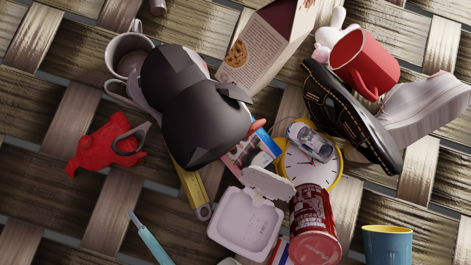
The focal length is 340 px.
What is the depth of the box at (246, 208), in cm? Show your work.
Edges: (269, 171), (233, 251)
Physical span ≈ 13.7 cm
Apparent span = √((269 - 233)² + (251 - 171)²) = 88 px
Depth = focal length × physical span / apparent span = 340 × 13.7 / 88 = 52.9 cm
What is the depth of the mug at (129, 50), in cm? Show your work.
Edges: (110, 72), (148, 37)
Physical span ≈ 8.9 cm
Apparent span = √((148 - 110)² + (72 - 37)²) = 52 px
Depth = focal length × physical span / apparent span = 340 × 8.9 / 52 = 58.2 cm
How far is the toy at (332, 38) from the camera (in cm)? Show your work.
Edges: (356, 23), (319, 62)
Physical span ≈ 10.3 cm
Apparent span = √((356 - 319)² + (62 - 23)²) = 54 px
Depth = focal length × physical span / apparent span = 340 × 10.3 / 54 = 64.9 cm
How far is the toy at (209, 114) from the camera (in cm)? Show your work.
Edges: (157, 45), (228, 152)
Physical span ≈ 18.5 cm
Apparent span = √((228 - 157)² + (152 - 45)²) = 128 px
Depth = focal length × physical span / apparent span = 340 × 18.5 / 128 = 49.1 cm
